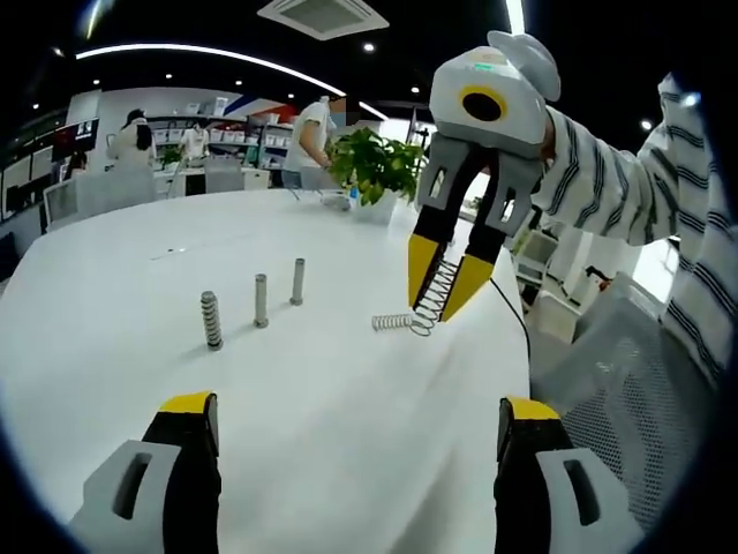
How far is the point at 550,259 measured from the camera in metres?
1.944

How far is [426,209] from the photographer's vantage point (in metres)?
0.155

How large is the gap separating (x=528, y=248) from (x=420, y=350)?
7.768 ft

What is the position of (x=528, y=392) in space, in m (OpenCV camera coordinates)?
(0.200, 0.128, 0.228)

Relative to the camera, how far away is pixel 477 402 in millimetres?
209

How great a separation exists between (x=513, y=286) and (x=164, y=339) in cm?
72.8

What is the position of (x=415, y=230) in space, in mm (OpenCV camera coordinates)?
(35, -39, 158)

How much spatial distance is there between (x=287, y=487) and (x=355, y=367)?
0.132m

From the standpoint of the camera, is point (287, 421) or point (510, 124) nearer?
point (510, 124)

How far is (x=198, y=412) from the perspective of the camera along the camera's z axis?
2.75 inches

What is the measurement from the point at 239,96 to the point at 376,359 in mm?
6819

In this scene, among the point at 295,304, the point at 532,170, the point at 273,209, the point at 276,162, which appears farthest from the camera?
the point at 276,162

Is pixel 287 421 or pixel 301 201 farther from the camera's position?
pixel 301 201

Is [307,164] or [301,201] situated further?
[307,164]

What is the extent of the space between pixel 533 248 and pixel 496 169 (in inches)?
96.05

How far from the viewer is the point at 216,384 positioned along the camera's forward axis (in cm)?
16.6

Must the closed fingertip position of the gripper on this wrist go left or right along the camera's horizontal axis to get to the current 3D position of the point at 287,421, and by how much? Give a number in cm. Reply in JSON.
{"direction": "left", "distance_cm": 6.1}

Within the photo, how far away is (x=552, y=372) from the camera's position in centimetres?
22.7

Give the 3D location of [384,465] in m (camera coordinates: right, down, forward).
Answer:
(0.015, 0.127, 0.141)

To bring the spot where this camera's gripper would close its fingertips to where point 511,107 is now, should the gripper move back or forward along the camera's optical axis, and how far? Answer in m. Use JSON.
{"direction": "back", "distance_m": 0.027}

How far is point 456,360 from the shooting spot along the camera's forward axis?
0.865ft

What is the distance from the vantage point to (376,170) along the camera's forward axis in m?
0.717

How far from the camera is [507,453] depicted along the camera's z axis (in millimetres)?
62

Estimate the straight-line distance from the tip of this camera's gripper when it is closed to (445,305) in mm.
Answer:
76

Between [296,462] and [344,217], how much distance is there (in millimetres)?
772

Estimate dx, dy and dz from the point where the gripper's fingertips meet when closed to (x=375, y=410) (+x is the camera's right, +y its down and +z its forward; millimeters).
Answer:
(6, 44, 71)

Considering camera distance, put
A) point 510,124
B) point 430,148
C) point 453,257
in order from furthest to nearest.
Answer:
point 453,257
point 430,148
point 510,124
